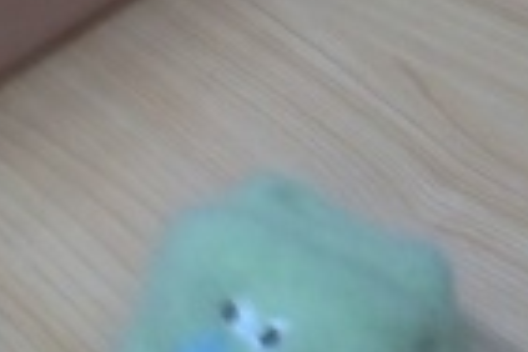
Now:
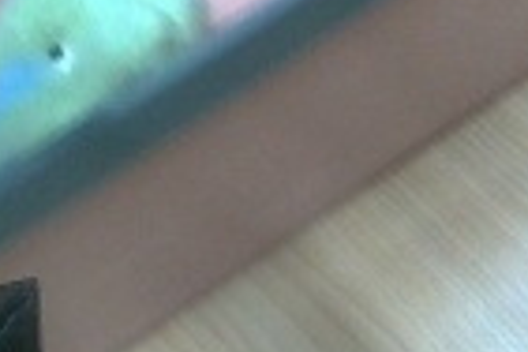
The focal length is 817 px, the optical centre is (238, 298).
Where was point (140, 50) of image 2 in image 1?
out of view
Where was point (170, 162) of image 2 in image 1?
out of view
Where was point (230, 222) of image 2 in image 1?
out of view
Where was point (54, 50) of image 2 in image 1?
out of view
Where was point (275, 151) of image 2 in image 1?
out of view
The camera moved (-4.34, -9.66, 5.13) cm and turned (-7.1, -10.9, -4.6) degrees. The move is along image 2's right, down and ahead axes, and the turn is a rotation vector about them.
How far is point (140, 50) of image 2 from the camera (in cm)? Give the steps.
In image 1: out of view, so can't triangulate
Depth ≈ 21.9 cm
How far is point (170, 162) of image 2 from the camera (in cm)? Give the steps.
In image 1: out of view, so can't triangulate
Depth ≈ 18.3 cm
